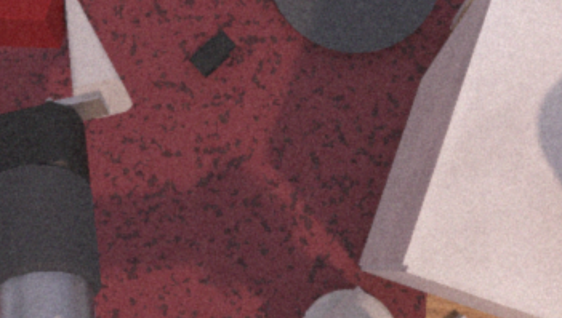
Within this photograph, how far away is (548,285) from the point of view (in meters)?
0.436

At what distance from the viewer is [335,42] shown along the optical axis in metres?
0.775

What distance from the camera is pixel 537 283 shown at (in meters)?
0.437

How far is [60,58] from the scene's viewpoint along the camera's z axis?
0.791 metres

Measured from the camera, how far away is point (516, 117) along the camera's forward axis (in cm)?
45.0

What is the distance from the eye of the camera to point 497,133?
1.472 ft
